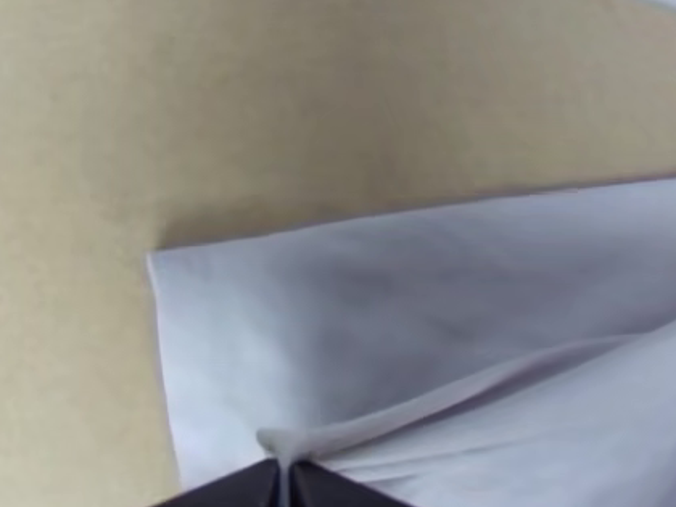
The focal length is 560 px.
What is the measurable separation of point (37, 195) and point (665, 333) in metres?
0.283

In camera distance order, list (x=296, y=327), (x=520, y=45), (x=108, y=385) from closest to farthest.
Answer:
1. (x=108, y=385)
2. (x=296, y=327)
3. (x=520, y=45)

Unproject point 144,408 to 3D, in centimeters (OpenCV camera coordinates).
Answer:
(-6.3, 5.0, 17.0)

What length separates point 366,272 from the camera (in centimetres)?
20.4

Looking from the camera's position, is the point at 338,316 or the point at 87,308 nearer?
the point at 87,308

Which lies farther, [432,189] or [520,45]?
[520,45]

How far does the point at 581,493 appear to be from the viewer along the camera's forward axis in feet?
0.679

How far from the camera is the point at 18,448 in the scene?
15.2cm

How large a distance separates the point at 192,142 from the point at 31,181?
0.062 m

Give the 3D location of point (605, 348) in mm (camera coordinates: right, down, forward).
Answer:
(121, 39, 227)

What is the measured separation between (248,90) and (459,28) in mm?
124

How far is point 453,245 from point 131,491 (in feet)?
0.498

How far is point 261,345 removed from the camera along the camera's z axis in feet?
0.611

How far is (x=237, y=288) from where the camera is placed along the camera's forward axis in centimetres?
19.0

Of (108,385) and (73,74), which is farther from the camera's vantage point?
(73,74)

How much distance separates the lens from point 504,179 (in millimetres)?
246

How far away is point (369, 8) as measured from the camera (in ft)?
0.834

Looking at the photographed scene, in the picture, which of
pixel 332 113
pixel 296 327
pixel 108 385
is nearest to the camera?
pixel 108 385

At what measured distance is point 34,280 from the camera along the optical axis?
171 mm

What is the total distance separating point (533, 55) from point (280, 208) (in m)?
0.178

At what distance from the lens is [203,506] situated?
70mm

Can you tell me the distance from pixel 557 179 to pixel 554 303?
0.066 meters

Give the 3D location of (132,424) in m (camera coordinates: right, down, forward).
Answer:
(-0.067, 0.055, 0.167)
